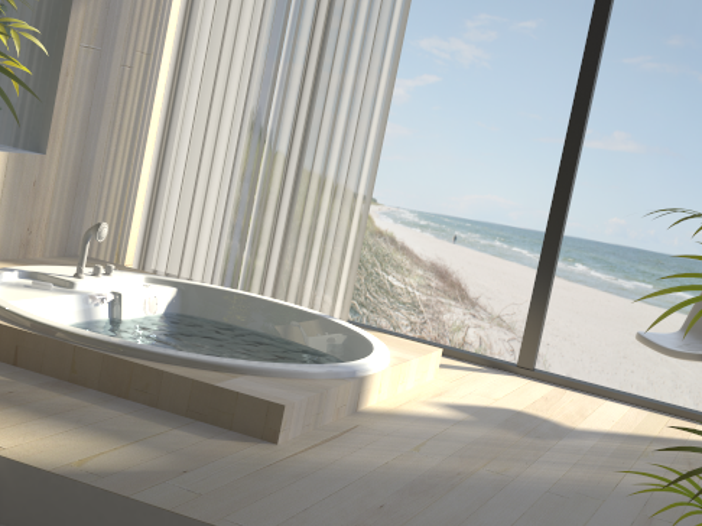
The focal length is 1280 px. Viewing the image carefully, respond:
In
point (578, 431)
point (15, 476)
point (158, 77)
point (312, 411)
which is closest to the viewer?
point (15, 476)

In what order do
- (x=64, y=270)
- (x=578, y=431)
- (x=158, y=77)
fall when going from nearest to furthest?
(x=578, y=431) → (x=64, y=270) → (x=158, y=77)

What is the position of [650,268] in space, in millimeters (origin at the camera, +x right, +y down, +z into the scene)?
(3711, 62, 15709)

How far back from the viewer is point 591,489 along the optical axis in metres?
4.13

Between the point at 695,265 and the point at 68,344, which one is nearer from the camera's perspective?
the point at 68,344

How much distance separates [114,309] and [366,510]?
214cm

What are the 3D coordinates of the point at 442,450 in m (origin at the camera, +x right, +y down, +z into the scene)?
(0.31, 0.62, 4.26)

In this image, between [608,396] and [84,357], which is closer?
[84,357]

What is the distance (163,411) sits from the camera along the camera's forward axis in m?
4.07

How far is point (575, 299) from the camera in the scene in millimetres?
15935

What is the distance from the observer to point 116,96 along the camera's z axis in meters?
6.04

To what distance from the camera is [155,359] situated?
417 centimetres

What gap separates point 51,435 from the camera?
3587 millimetres

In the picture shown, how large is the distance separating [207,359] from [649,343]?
187cm

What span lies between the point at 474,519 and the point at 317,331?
6.62ft

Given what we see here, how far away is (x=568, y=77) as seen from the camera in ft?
51.5

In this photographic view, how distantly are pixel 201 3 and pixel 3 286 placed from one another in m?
2.04

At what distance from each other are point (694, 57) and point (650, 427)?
1099cm

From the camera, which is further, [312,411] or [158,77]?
[158,77]

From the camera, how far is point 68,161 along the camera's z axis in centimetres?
580

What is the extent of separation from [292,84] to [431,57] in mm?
9778

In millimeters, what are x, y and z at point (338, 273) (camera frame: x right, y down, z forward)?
(-58, 51, 6117)

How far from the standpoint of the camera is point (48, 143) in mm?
5629
